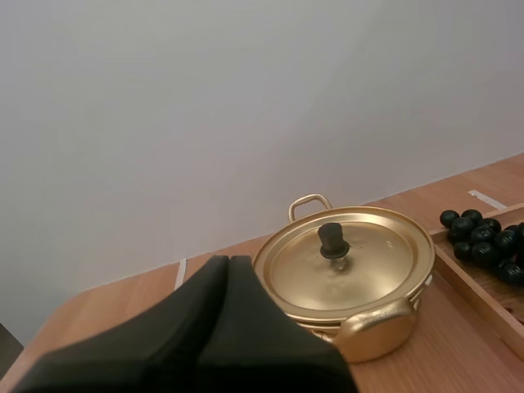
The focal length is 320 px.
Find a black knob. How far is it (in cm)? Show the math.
Location: (336, 247)
Endpoints: (331, 223), (336, 258)
Apparent size = sqrt((336 - 331)**2 + (258 - 223)**2) = 35 px
Actual size ~ 3.3 cm
Depth = focal length * actual size / apparent size = 320 * 3.3 / 35 = 30.2 cm
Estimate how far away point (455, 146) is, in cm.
49.6
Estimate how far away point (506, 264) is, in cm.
27.7
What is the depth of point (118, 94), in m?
0.42
